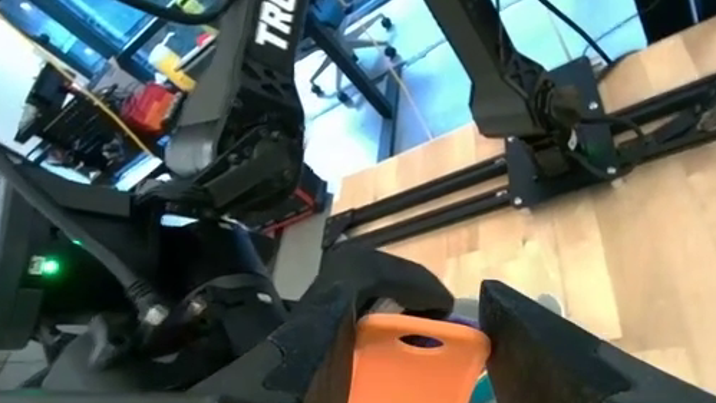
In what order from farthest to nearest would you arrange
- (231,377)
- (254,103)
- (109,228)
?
1. (254,103)
2. (109,228)
3. (231,377)

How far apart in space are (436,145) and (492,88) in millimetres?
272

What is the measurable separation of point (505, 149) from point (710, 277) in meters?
0.275

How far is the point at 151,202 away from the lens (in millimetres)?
220

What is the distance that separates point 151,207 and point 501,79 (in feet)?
1.083

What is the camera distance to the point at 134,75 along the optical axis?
239.0 centimetres

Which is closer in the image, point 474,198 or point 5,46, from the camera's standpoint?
point 474,198

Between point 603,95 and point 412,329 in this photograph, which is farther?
point 603,95

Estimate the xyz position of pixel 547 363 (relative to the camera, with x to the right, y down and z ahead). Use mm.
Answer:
(29, 25, 70)

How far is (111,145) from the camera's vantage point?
7.481ft

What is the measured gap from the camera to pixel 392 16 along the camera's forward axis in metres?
2.801

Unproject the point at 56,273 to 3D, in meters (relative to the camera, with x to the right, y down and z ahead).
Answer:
(-0.125, 0.030, 0.194)

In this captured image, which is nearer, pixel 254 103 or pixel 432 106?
pixel 254 103

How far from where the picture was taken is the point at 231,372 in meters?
0.064

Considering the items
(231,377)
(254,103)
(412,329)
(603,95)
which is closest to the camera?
(231,377)

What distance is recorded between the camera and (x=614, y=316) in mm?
427

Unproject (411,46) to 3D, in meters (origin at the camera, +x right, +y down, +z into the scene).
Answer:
(0.284, -0.823, 2.490)

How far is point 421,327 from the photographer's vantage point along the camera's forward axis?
0.320ft

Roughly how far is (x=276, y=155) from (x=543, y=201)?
39.1cm

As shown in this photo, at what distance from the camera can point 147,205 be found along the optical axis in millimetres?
219

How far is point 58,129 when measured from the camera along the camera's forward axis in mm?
2250

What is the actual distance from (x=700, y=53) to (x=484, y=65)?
0.900 ft

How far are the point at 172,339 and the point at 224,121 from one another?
0.107 m
